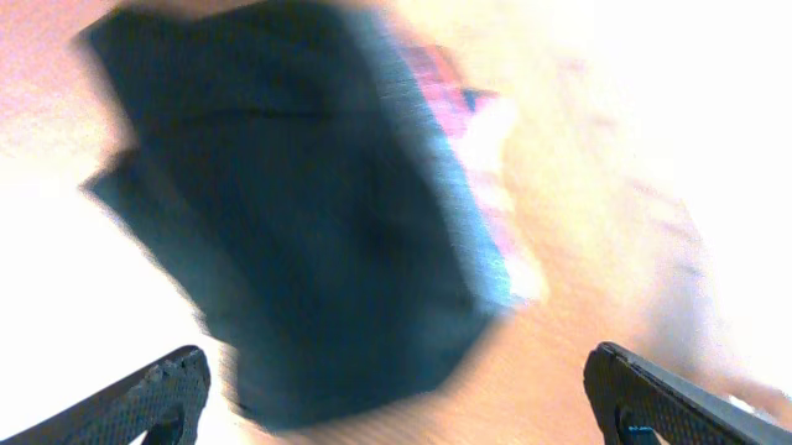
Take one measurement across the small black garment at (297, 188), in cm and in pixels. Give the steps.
Real size ≈ 16.2 cm
Edge pixels: (159, 259), (434, 118)
Apparent size = √((434 - 159)² + (259 - 118)²) = 309 px
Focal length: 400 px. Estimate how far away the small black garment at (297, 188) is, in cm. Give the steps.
Depth = focal length · real size / apparent size = 400 · 16.2 / 309 = 21.0 cm
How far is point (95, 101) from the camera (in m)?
0.20
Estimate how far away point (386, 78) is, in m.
0.21
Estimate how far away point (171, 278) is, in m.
0.21
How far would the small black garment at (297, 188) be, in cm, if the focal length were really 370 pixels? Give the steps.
Depth = focal length · real size / apparent size = 370 · 16.2 / 309 = 19.4 cm
